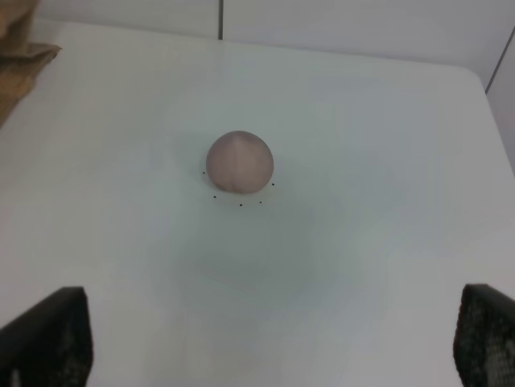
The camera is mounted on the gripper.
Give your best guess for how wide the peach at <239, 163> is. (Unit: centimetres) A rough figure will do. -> 7 centimetres
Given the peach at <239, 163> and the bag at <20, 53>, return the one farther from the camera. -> the bag
